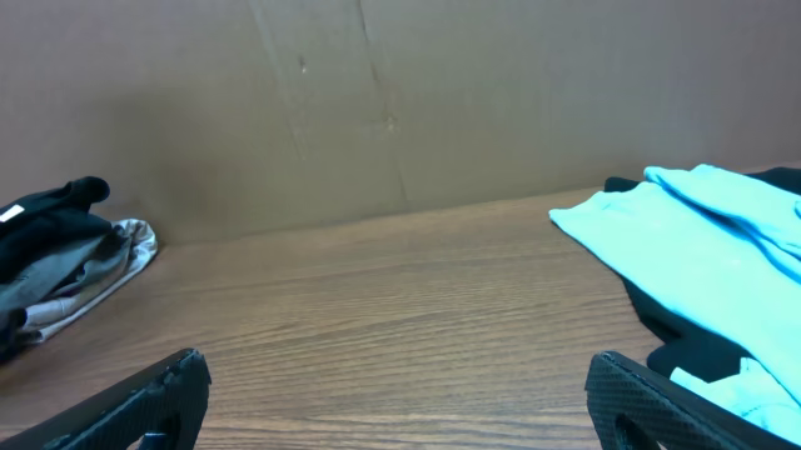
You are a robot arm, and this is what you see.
how much distance between gripper fingers and the dark cloth at column 698, row 351
A rough figure will do.
Answer:
From the end effector fingertips to the dark cloth at column 698, row 351 it is 28 cm.
